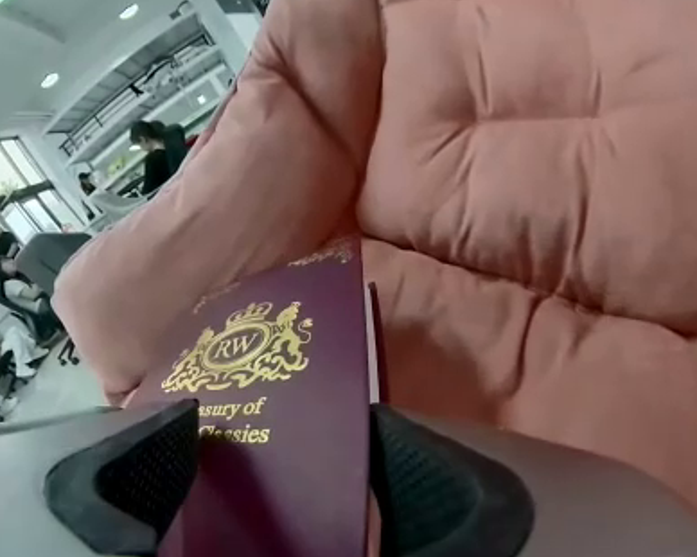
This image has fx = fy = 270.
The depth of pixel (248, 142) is 28 cm.
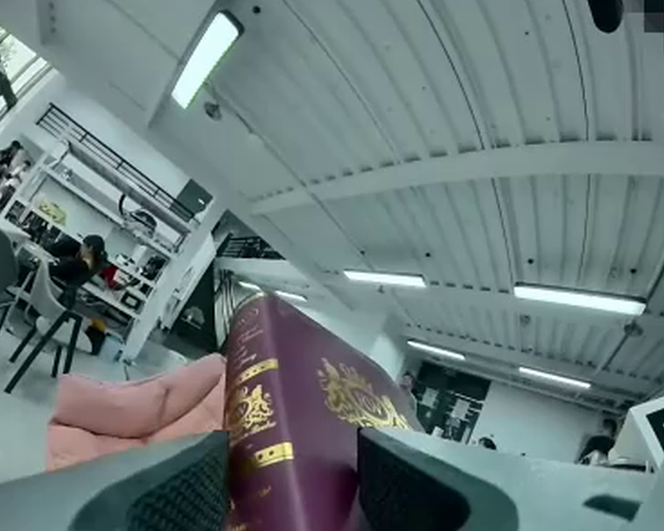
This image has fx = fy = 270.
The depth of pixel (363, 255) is 419 cm.
